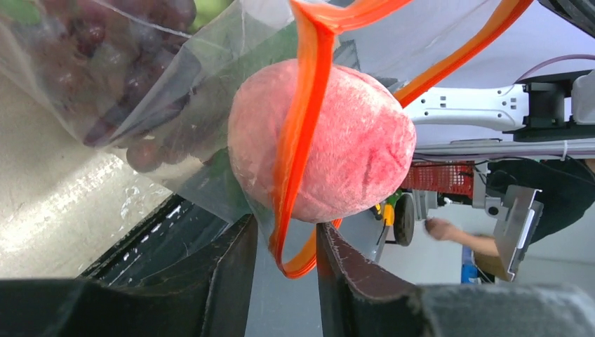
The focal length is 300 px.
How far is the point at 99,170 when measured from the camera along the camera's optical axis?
23.9 cm

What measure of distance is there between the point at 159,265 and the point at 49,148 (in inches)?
5.25

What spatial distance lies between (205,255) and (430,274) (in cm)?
262.3

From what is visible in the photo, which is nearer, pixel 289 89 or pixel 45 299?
pixel 45 299

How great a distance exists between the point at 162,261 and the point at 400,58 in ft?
2.170

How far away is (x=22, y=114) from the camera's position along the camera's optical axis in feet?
0.647

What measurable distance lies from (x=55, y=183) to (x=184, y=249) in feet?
0.423

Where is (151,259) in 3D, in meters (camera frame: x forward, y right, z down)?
(0.274, -0.136, 0.082)

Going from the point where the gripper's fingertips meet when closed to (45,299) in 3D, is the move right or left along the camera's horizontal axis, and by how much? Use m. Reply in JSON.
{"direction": "left", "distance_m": 0.019}

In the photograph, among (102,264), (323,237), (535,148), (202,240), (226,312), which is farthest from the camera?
(535,148)

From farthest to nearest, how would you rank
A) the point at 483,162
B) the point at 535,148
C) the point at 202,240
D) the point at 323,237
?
the point at 483,162 > the point at 535,148 > the point at 202,240 > the point at 323,237

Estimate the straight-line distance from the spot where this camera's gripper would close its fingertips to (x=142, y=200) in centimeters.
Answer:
18.3

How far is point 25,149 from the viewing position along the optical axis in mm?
199

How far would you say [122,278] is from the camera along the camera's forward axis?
252mm

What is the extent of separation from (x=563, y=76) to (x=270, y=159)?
0.526 m

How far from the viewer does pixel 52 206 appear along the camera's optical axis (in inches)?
8.34

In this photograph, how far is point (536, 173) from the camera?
29.18 inches

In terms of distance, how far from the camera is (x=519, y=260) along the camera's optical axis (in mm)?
603

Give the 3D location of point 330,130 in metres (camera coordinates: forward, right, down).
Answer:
(0.103, 0.010, -0.013)

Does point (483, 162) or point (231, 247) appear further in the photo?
point (483, 162)

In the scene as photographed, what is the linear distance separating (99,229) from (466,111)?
468 millimetres

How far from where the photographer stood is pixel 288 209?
0.346ft

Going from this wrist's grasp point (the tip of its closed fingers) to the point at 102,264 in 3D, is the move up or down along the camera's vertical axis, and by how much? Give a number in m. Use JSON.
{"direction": "down", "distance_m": 0.051}

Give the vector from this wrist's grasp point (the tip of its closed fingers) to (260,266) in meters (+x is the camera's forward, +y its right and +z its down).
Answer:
(0.261, -0.048, 0.106)

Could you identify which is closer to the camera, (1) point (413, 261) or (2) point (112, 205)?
(2) point (112, 205)

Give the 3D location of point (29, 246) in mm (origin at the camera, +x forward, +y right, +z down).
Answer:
(201, -183, 51)

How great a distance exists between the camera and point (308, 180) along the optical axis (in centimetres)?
10.6
